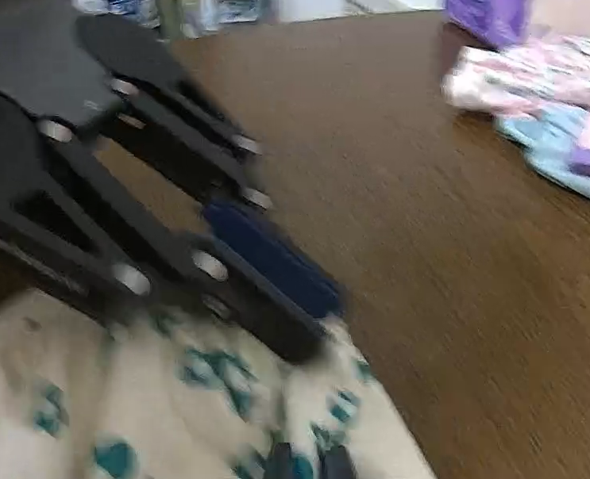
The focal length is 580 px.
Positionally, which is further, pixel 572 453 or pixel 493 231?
pixel 493 231

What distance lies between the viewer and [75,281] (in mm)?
150

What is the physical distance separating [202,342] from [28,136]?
8.2 centimetres

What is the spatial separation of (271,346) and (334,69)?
290mm

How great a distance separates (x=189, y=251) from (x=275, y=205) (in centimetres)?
11.8

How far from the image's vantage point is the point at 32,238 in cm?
14.1

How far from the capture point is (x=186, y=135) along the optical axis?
20.3cm

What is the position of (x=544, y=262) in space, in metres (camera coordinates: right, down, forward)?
(0.113, 0.008, 0.252)

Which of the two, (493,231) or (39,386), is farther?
(493,231)

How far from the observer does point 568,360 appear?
0.208m

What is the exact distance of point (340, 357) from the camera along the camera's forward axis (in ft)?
0.616

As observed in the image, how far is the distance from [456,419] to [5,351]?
5.86 inches

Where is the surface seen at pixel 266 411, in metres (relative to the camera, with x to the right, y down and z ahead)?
(-0.009, 0.051, 0.171)

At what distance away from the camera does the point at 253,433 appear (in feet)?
0.541

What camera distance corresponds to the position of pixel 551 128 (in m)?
0.312

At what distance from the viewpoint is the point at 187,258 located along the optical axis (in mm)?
171

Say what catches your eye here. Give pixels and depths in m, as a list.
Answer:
- garment [59,402]: 0.153 m

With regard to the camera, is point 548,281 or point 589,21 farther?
point 589,21
